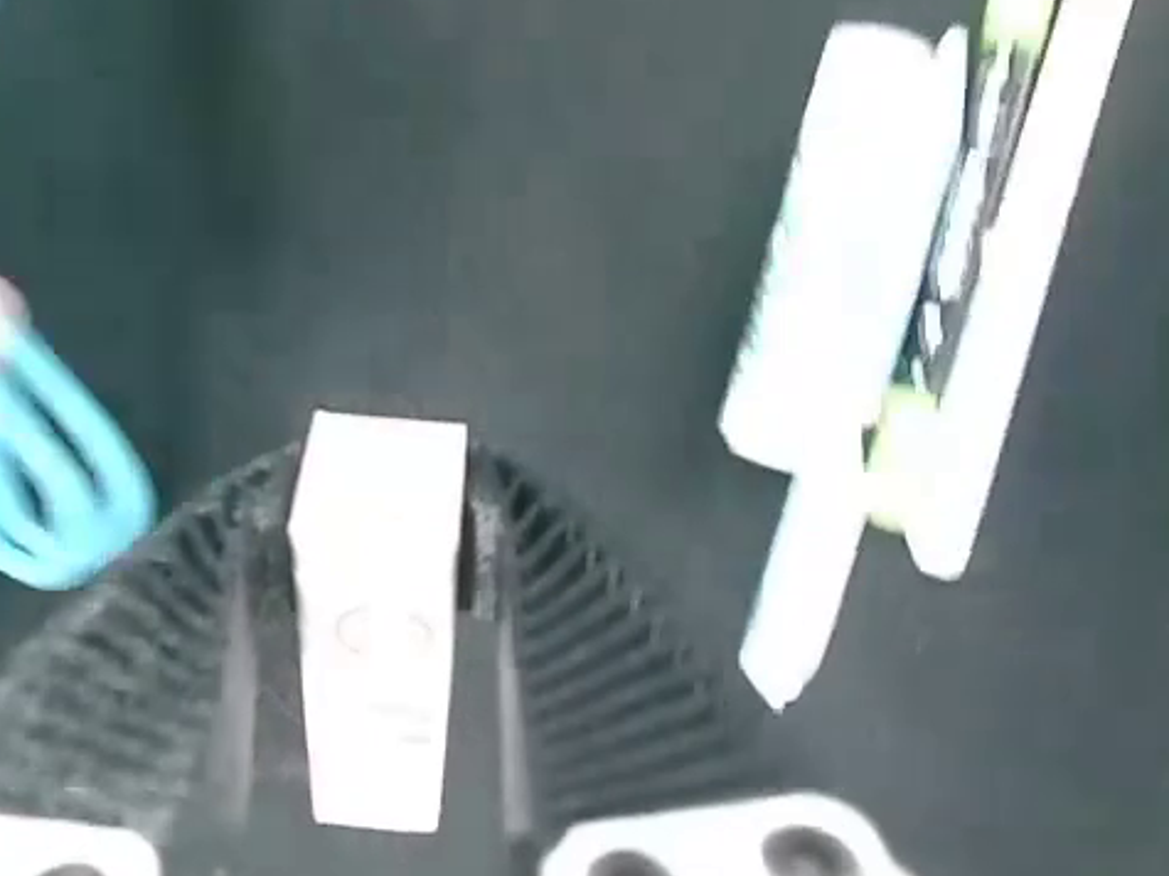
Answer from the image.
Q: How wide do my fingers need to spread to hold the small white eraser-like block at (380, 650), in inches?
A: around 0.7 inches
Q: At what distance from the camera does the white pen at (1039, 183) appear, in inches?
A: around 8.9 inches
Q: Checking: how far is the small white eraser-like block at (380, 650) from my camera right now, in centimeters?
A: around 12.8 centimeters
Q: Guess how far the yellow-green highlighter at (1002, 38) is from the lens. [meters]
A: around 0.225 meters
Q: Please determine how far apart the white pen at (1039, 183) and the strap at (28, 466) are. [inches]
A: around 8.3 inches
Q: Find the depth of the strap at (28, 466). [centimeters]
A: around 22.0 centimeters
